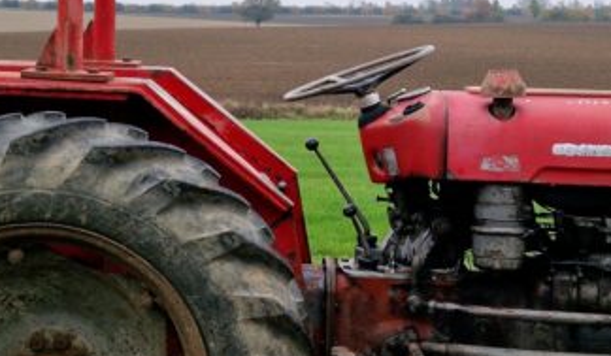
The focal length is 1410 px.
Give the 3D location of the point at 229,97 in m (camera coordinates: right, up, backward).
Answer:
(-1.98, 2.11, -36.75)

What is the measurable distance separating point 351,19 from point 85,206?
2791 inches

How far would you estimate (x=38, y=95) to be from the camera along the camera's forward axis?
389 cm

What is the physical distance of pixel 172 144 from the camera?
4066mm

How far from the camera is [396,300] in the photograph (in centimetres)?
432

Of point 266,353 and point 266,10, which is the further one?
point 266,10

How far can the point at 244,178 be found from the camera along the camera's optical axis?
13.1 feet

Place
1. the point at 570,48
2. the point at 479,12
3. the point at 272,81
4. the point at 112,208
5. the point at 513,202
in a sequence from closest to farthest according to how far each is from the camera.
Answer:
1. the point at 112,208
2. the point at 513,202
3. the point at 272,81
4. the point at 570,48
5. the point at 479,12

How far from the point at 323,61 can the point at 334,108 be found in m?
9.43

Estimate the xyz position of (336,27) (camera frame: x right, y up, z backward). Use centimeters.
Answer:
(148, 716, -6702)

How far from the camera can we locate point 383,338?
4336 mm

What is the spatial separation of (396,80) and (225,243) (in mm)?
23636

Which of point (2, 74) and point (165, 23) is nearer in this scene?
point (2, 74)

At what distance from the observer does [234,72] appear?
145 feet

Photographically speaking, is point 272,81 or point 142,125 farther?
point 272,81

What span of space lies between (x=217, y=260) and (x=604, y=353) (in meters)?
1.39

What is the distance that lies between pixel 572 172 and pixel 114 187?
4.48ft

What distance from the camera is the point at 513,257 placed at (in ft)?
13.4

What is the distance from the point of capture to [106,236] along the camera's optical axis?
11.5 feet

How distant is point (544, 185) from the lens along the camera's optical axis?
417cm

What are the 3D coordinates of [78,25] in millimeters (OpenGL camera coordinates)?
(-636, 428, -3980)

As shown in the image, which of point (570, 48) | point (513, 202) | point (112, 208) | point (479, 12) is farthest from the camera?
point (479, 12)

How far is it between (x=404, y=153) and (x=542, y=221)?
69 centimetres
